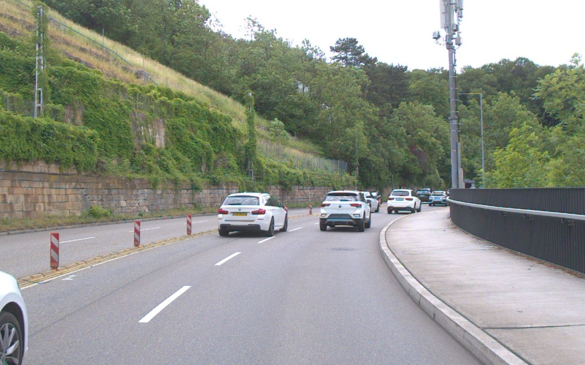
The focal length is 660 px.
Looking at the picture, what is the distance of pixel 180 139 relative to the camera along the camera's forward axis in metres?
43.7

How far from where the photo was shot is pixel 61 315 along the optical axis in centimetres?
792

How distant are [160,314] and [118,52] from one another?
51.2 m

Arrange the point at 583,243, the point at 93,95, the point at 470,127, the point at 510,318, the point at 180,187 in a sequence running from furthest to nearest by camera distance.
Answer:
the point at 470,127 → the point at 180,187 → the point at 93,95 → the point at 583,243 → the point at 510,318

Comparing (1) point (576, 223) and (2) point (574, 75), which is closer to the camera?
(1) point (576, 223)

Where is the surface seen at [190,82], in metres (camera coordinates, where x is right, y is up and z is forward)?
(-12.37, 11.47, 79.42)

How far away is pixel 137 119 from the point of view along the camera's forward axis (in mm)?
38250

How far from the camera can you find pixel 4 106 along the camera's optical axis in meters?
26.0

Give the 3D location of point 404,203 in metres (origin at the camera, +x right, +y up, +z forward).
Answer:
(7.48, -1.38, 44.37)

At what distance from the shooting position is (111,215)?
99.7ft

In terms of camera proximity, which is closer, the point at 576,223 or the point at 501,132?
the point at 576,223

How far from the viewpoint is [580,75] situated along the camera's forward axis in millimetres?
15232

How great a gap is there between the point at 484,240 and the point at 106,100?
962 inches

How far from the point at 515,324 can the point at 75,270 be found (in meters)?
8.46

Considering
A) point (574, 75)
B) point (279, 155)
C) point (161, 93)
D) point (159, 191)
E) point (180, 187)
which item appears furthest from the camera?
point (279, 155)

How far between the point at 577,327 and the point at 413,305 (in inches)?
111

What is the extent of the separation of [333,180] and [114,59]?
1079 inches

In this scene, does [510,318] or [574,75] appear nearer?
[510,318]

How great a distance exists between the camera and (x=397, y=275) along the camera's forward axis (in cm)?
1235

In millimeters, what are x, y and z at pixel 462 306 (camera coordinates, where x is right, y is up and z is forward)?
(2026, -1423, 7938)

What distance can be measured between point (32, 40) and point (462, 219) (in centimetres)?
2298

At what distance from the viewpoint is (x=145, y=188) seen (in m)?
35.5

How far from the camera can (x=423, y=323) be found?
25.7 ft
